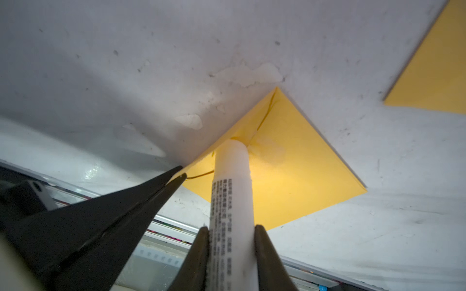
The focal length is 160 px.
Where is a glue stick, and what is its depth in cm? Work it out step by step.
Position in the image: (233, 181)
Opposite edges: (210, 215), (253, 215)
Size in pixels = 253 − 210 = 43 px
Physical size ≈ 2.3 cm
Distance = focal length × physical size ÷ size in pixels = 160 × 2.3 ÷ 43 = 8.6 cm
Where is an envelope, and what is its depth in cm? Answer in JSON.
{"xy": [302, 164], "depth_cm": 11.8}
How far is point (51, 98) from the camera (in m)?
0.11
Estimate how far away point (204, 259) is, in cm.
7.3
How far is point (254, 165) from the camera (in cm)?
12.3
